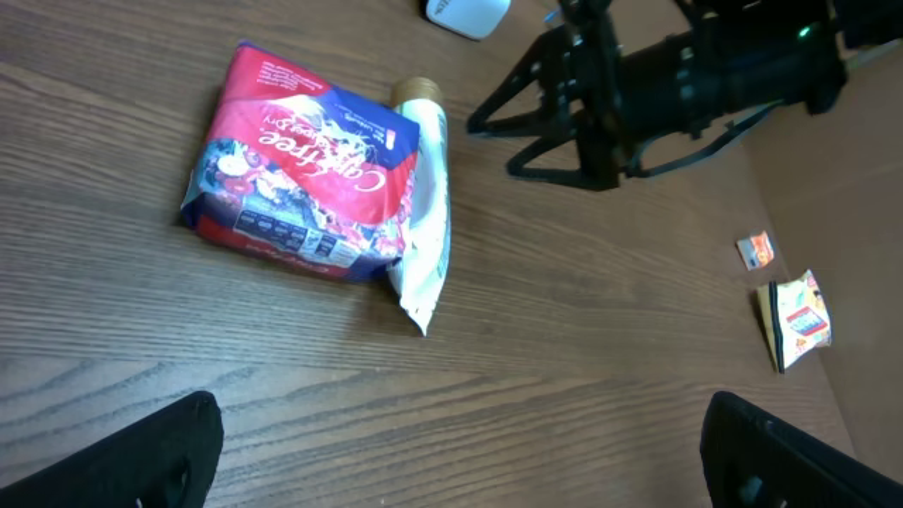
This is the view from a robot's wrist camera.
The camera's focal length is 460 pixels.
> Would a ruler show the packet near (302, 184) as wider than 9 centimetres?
yes
